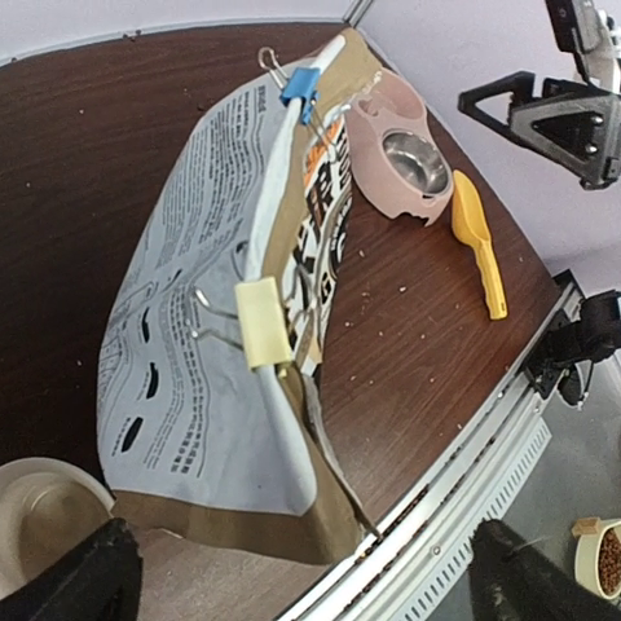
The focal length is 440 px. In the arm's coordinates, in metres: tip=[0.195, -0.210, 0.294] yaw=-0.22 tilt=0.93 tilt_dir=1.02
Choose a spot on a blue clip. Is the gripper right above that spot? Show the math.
Blue clip: at (303, 83)
Going straight down, the gripper lands at: (289, 547)
Error right in the picture ≈ -0.001 m
Error up in the picture ≈ 0.173 m
Picture right, in the arm's axes = (cos(yaw), sin(yaw)) = (cos(-0.22), sin(-0.22)) = (0.976, -0.218)
Picture up, in the arm's axes = (-sin(yaw), cos(yaw)) = (0.218, 0.976)
Move = error right × picture right + error up × picture up = -0.001 × (0.976, -0.218) + 0.173 × (0.218, 0.976) = (0.037, 0.169) m
New position = tip + move = (0.195, -0.210) + (0.037, 0.169) = (0.232, -0.041) m
Length of the move = √(0.037² + 0.169²) = 0.173 m
Lined up (within 0.02 m)? 0.173 ≥ 0.02, so no
